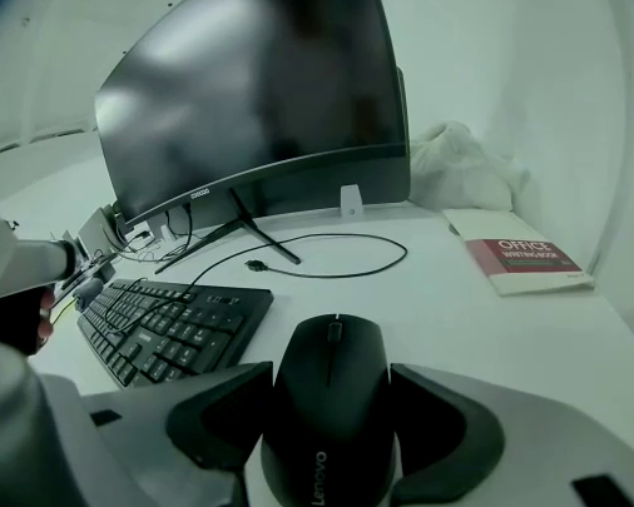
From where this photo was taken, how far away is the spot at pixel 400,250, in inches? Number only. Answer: 8.3
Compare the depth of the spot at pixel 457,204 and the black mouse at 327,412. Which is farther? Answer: spot at pixel 457,204
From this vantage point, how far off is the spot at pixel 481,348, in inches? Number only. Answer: 3.6
